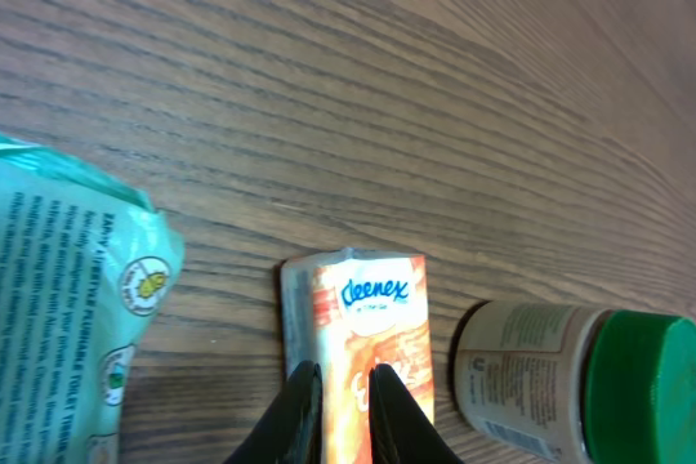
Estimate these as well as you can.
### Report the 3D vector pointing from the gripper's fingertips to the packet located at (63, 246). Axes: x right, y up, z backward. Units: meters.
(-0.056, 0.032, 0.013)

